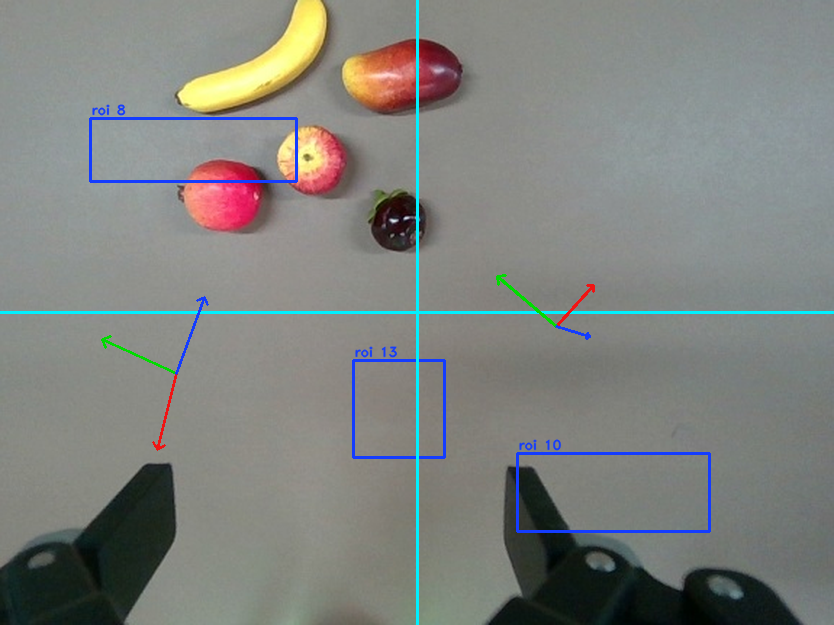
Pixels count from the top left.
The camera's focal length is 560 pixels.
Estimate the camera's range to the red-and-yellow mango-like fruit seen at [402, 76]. I'd estimate 22.0 in.
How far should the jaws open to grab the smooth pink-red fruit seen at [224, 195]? About 3.3 in, judging by the image.
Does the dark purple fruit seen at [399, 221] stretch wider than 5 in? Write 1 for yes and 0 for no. 0
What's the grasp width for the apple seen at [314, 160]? It measures about 2.7 in.
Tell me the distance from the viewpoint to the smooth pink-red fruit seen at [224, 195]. Somewhere near 22.4 in.
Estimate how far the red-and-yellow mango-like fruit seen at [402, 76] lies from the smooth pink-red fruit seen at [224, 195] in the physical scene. 8.5 in or so.
